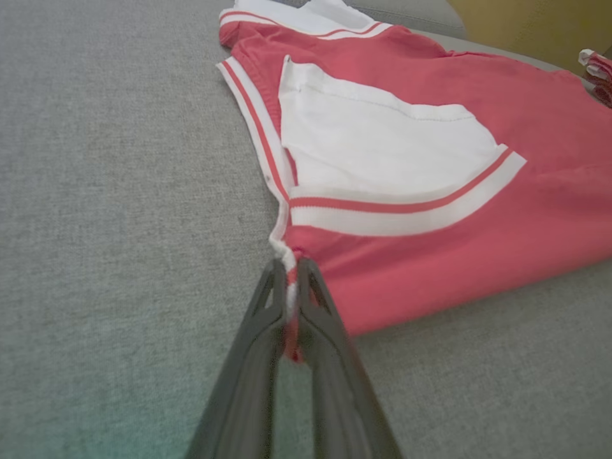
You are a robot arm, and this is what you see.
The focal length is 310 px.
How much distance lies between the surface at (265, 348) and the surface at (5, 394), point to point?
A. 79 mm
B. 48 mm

A

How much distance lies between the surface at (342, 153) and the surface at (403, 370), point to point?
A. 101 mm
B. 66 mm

A

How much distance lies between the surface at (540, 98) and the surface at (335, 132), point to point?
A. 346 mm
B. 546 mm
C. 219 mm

C

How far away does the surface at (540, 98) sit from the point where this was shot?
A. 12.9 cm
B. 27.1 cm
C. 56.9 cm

B

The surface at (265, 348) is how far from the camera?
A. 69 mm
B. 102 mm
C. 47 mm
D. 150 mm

A

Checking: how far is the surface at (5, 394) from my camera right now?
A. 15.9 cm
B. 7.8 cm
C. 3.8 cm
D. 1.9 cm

B

